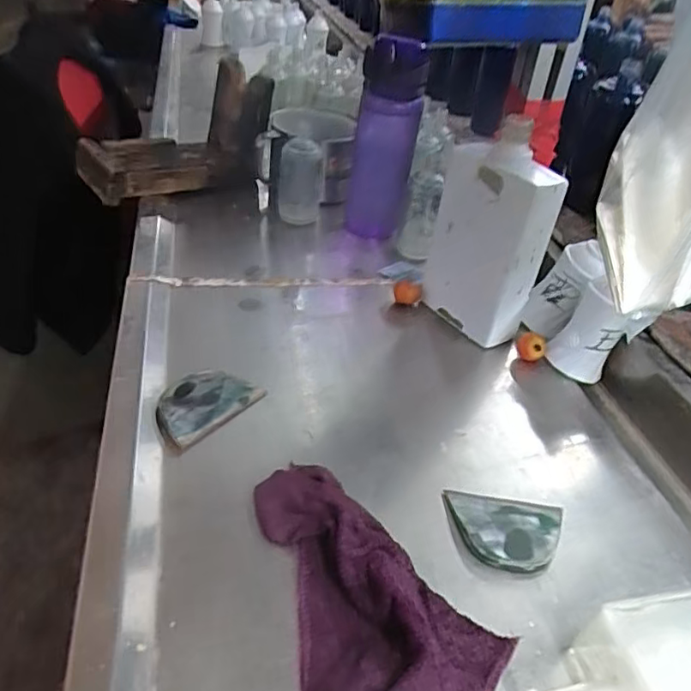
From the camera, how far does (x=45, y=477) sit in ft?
3.66

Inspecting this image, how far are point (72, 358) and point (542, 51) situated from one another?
3.890 ft

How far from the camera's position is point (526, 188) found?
506mm

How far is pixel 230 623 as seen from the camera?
34.4cm

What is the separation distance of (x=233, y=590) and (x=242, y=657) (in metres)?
0.04

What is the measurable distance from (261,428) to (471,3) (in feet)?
1.24

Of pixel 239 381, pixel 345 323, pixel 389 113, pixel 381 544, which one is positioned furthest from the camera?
pixel 389 113

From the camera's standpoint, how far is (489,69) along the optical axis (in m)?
1.03

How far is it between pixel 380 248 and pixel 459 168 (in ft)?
0.64

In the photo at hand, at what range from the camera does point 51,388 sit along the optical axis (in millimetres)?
1418

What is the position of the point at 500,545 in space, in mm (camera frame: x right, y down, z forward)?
(103, 133, 397)

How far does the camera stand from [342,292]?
650mm

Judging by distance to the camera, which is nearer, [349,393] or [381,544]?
[381,544]

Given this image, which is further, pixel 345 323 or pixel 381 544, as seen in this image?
pixel 345 323

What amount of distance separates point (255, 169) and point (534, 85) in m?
0.39

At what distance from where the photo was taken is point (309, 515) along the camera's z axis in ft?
1.29

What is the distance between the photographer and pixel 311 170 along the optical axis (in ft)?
2.38

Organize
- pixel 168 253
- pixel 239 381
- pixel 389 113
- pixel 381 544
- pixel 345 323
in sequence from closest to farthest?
pixel 381 544, pixel 239 381, pixel 345 323, pixel 389 113, pixel 168 253

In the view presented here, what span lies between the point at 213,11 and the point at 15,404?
3.623 feet

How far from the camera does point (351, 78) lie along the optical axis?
108.6 centimetres

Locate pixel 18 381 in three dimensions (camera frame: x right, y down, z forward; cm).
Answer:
(-78.3, 8.7, 142.8)

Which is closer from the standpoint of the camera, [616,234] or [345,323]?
[616,234]

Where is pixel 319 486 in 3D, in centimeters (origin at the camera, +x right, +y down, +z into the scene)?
(-1.8, 9.6, 40.6)
